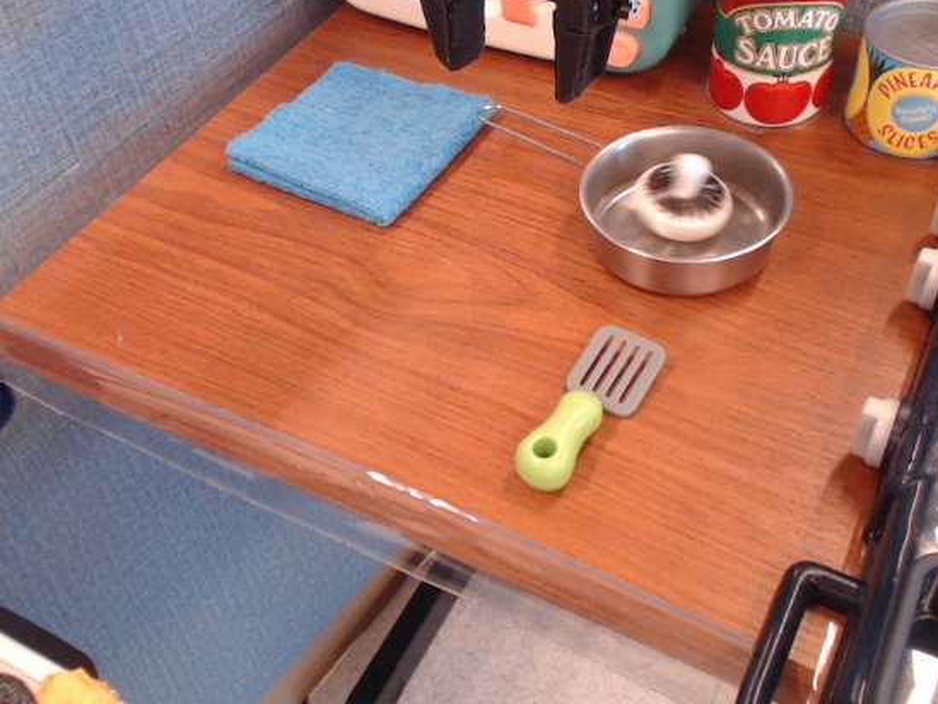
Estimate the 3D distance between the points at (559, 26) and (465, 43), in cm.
6.2
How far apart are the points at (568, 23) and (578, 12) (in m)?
0.007
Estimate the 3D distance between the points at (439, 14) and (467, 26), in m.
0.019
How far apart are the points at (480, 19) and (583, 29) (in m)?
0.073
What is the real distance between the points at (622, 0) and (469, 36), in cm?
8.4
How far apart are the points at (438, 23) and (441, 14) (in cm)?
0.5
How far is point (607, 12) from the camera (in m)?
0.391
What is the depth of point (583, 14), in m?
0.385
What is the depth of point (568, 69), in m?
0.404
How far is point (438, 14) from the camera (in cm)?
42.2
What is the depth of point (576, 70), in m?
0.403
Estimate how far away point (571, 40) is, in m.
0.395
